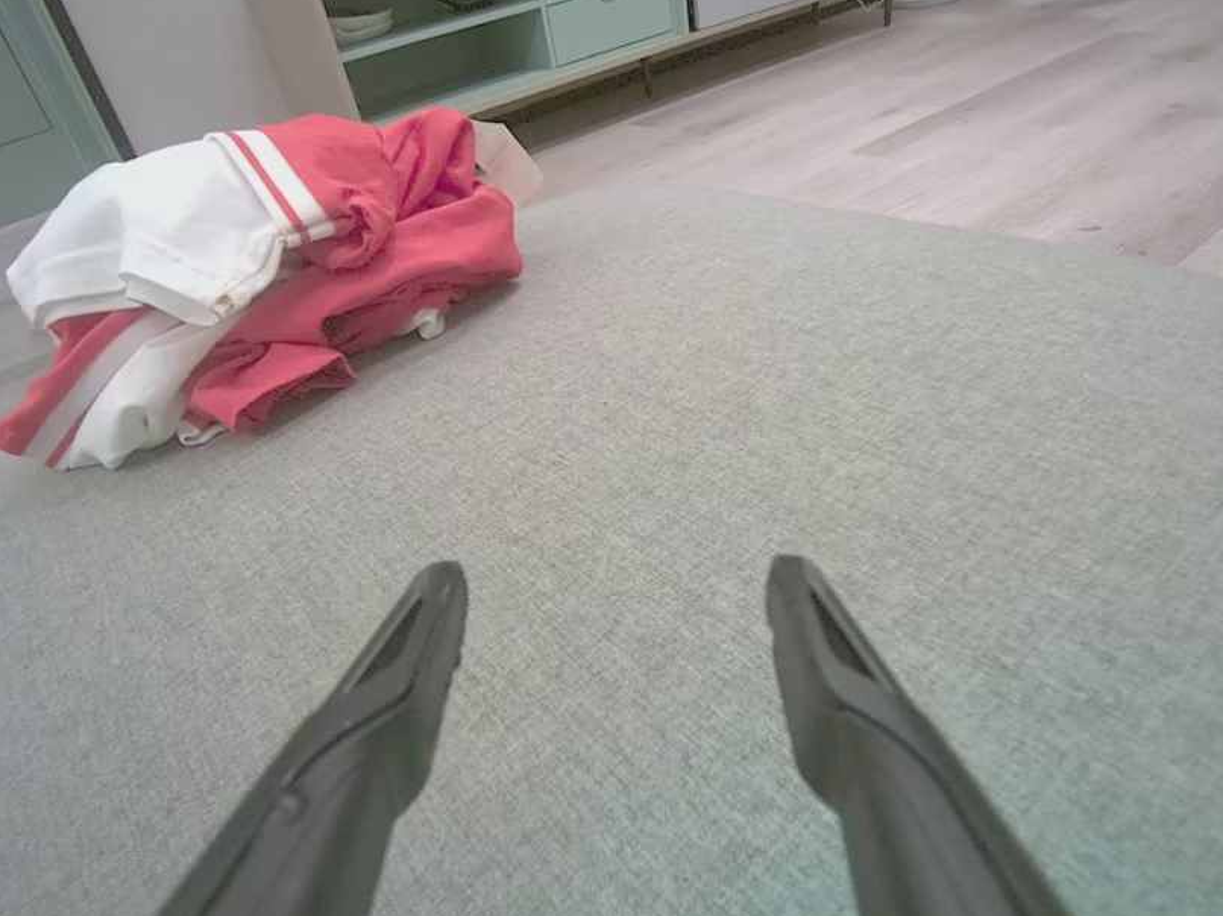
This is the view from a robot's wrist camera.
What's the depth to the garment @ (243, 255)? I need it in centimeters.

Approximately 27 cm.

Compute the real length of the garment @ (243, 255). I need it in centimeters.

Approximately 19 cm.

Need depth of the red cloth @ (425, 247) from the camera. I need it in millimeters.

Approximately 307 mm.

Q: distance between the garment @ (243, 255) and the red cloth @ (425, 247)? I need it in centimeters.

Approximately 7 cm.

